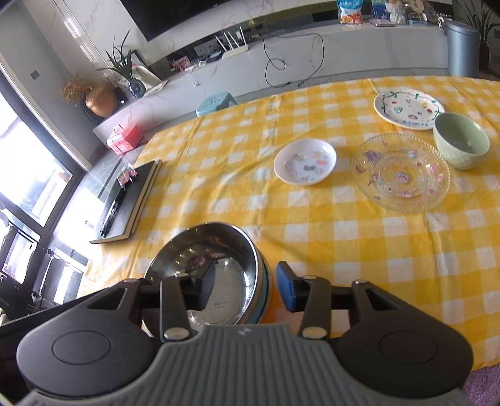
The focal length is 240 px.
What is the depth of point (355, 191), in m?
0.286
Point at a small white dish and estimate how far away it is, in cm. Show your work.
Pixel: (305, 161)
Edges: (273, 162), (336, 162)
Size in pixels = 336 - 273 = 63 px
Real size ≈ 9.5 cm
Depth = focal length · real size / size in pixels = 240 · 9.5 / 63 = 36.2 cm
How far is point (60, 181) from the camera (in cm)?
202.5
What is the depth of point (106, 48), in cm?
136.5
